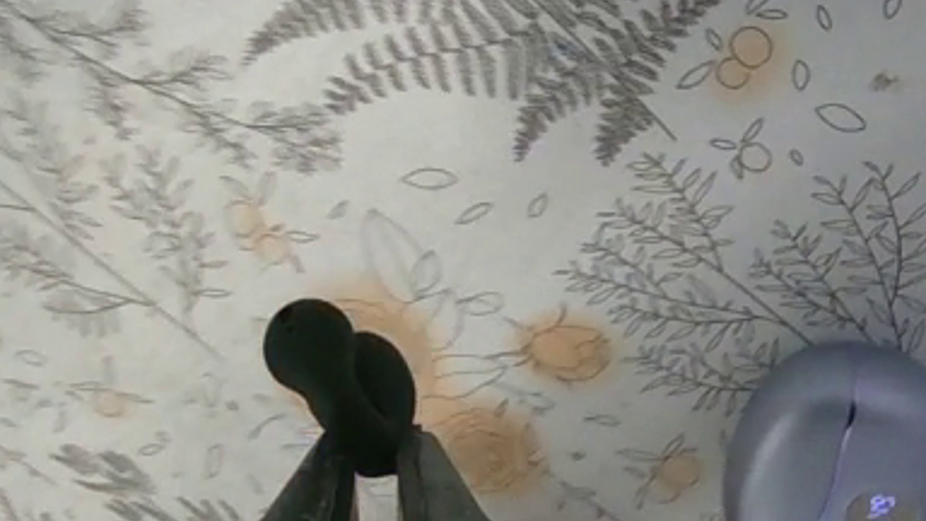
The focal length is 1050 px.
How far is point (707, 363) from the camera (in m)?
0.25
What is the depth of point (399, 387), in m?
0.14
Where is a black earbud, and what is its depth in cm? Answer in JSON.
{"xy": [333, 363], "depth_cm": 13.6}
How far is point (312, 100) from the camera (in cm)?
24.4
